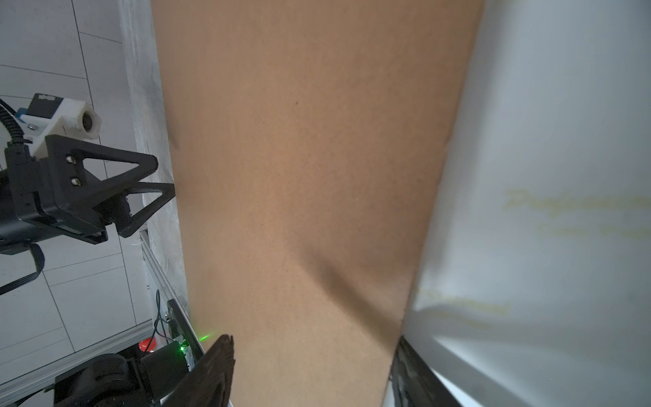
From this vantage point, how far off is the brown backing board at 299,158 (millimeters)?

106 millimeters.

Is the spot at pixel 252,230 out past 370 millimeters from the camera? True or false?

False.

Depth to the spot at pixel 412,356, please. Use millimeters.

80 millimeters.

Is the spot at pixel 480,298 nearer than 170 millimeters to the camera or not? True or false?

True.

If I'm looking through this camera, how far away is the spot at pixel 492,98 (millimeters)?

61 millimeters.

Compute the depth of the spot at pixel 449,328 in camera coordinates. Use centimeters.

8.8 centimeters.

